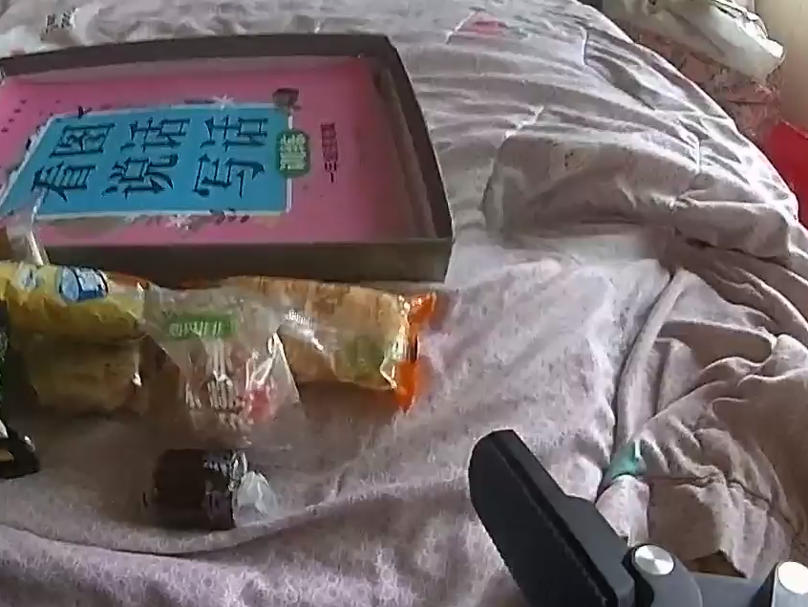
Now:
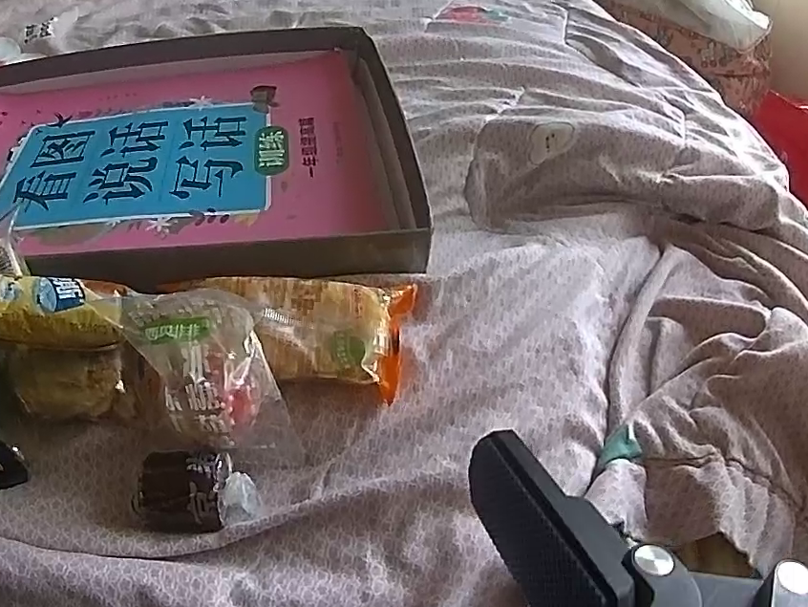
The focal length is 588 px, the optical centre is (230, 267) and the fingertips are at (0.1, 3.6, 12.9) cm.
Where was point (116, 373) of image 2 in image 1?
[133, 367]
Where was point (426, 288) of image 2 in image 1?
[444, 298]
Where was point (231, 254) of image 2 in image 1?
[251, 254]
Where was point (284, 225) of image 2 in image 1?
[304, 228]
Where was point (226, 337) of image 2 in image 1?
[249, 336]
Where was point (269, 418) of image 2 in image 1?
[286, 419]
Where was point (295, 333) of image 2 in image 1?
[315, 335]
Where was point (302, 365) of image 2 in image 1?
[321, 368]
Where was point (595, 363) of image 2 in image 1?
[605, 381]
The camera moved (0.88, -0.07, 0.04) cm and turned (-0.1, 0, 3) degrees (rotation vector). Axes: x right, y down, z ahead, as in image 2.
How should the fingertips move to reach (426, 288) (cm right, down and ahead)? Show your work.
In image 1: (444, 298)
Lens distortion: too large to triangulate
Depth ≈ 23.6 cm
Right of the camera ≈ 8.2 cm
Down from the camera ≈ 0.9 cm
Offset = (right, down, depth) - fingertips = (8.2, 0.9, 23.6) - (0.1, 3.6, 12.9) = (8.1, -2.7, 10.7) cm
Between the fingers? no
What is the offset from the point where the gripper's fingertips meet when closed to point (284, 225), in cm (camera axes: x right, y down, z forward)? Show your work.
In image 1: (304, 228)
Lens distortion: small
With the camera's turn undone = (304, 228) rotated by (0.1, 0, -3) degrees = (302, 223)
Shift in x = 302 - 284 = 18 px
Pixels from centre = 302 - 230 = 72 px
Depth = (focal length * move right - pixels from centre * move ahead) / shift = (588 * 0.88 - 72 * 0.04) / 18 = (517.44 - 2.88) / 18 = 514.56 / 18 = 28.6 cm
Right of the camera = (x - centre x) * depth / focal length = (284 - 230) * 28.6 / 588 = 2.6 cm
Down from the camera = (y - centre y) * depth / focal length = (225 - 267) * 28.6 / 588 = -2.0 cm
Offset = (right, down, depth) - fingertips = (2.6, -2.0, 28.6) - (0.1, 3.6, 12.9) = (2.5, -5.6, 15.7) cm
Between the fingers? no
